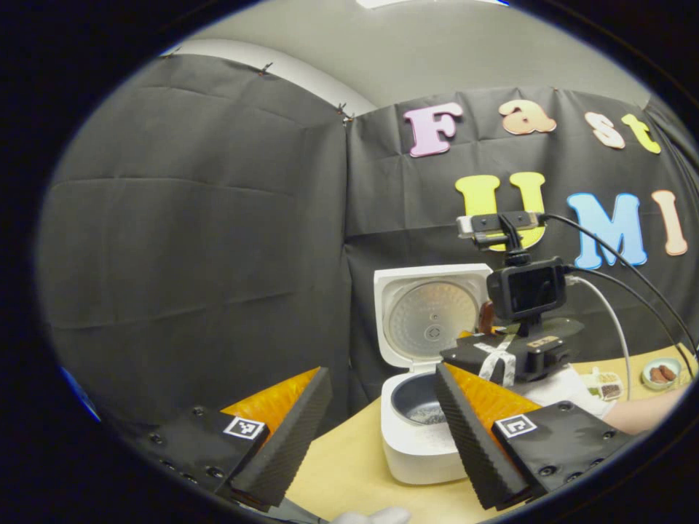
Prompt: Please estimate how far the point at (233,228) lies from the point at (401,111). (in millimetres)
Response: Straight line: 1079 millimeters.

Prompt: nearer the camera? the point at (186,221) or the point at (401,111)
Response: It looks like the point at (186,221) is nearer.

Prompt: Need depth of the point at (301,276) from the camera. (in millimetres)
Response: Close to 870 millimeters.

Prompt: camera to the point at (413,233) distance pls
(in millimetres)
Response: Looks like 919 millimeters.

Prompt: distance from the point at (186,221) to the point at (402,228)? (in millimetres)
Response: I'd say 809 millimeters.

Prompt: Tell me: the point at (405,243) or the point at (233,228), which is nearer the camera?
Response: The point at (233,228), by the look of it.

